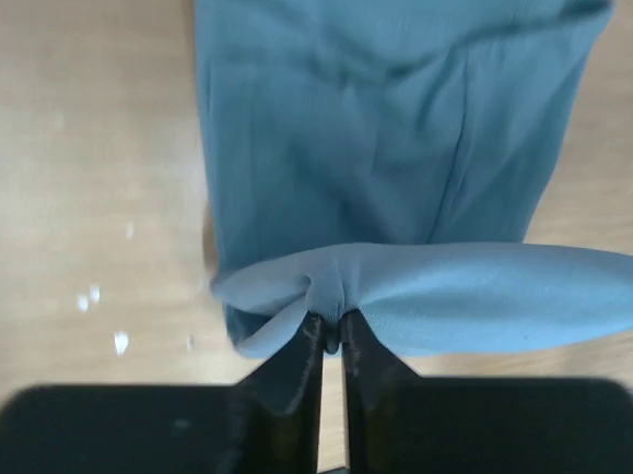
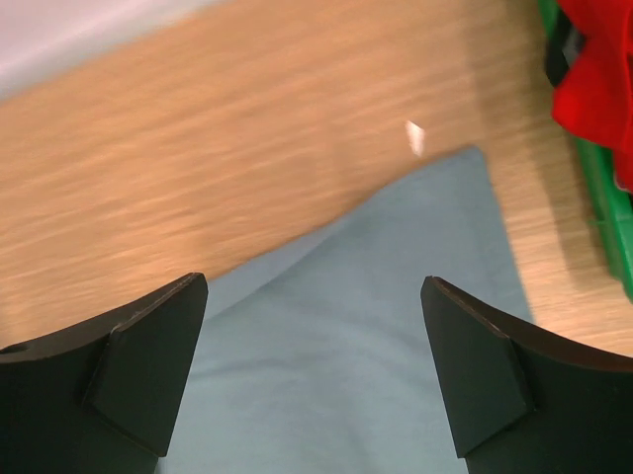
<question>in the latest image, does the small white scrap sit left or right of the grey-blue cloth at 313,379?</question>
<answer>Right.</answer>
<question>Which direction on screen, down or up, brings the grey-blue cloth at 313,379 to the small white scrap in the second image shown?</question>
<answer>Up.</answer>
